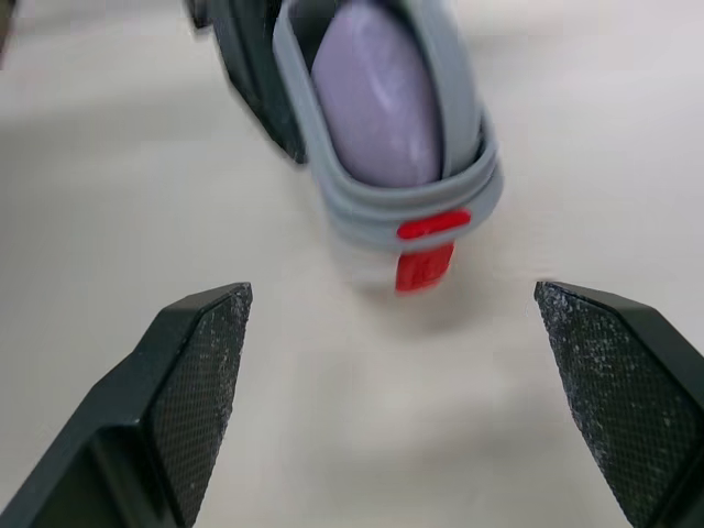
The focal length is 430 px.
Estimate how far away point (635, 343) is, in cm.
6.9
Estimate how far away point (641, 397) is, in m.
0.067
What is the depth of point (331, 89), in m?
0.111
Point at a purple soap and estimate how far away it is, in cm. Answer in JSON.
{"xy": [372, 83], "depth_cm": 10.3}
